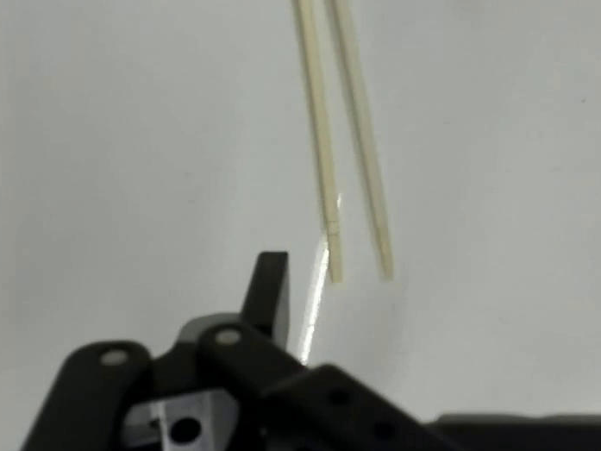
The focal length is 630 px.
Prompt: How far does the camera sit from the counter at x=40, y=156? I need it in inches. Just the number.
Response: 10.9

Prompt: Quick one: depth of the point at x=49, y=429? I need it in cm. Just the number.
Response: 9.3

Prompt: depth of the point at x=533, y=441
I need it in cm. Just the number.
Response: 9.1

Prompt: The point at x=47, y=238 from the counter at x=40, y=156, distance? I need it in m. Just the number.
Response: 0.038

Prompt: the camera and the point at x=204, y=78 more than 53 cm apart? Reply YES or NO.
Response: NO

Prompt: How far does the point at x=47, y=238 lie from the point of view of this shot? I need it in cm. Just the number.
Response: 29.3

